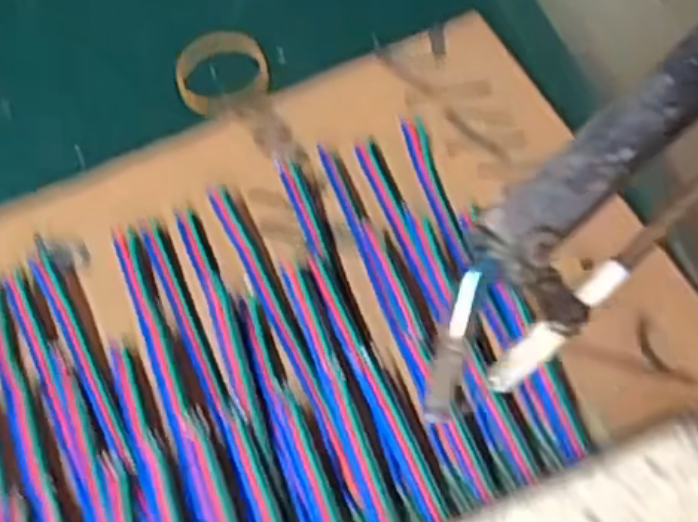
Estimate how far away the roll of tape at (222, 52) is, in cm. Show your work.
Edge pixels: (174, 74), (271, 74)
Real span ≈ 3.4 cm
Span in pixels = 271 - 174 = 97 px
Focal length ≈ 940 px
Distance from the camera = focal length · real span / span in pixels = 940 · 3.4 / 97 = 32.9 cm
